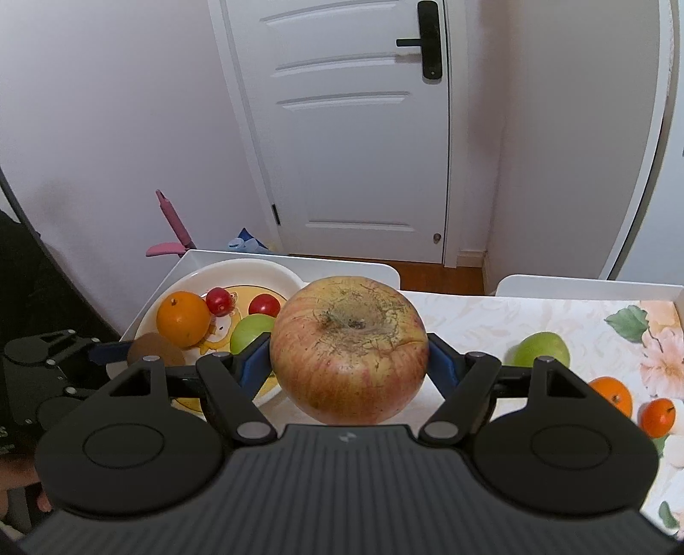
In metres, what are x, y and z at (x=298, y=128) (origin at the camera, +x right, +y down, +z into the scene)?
(-0.179, -0.510, 1.133)

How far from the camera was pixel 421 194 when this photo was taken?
1.205m

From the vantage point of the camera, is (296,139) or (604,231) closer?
(604,231)

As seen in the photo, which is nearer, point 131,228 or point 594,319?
point 594,319

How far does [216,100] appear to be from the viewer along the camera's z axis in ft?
3.284

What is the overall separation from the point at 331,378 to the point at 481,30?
3.536ft

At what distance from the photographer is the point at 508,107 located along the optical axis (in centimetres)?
83.3

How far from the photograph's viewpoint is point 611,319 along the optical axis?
257mm

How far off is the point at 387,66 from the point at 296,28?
1.129 ft

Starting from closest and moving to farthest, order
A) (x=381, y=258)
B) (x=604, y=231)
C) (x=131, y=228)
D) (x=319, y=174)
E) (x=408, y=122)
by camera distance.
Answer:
(x=604, y=231)
(x=131, y=228)
(x=408, y=122)
(x=319, y=174)
(x=381, y=258)

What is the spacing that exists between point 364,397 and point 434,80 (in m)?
1.061

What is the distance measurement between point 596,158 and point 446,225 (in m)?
0.933

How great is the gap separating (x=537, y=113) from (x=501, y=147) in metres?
0.430

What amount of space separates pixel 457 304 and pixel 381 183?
0.969m

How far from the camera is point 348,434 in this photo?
56mm

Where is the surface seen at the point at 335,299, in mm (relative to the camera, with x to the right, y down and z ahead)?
(-4, 14, 120)

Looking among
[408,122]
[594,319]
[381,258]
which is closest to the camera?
[594,319]

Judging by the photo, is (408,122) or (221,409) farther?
(408,122)

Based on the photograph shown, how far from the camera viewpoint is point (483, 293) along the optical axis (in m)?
1.267

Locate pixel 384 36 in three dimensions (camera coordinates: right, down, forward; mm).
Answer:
(125, -725, 834)

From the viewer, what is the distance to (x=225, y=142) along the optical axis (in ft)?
3.634

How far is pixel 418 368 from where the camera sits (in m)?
0.107

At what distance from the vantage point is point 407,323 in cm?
11.4
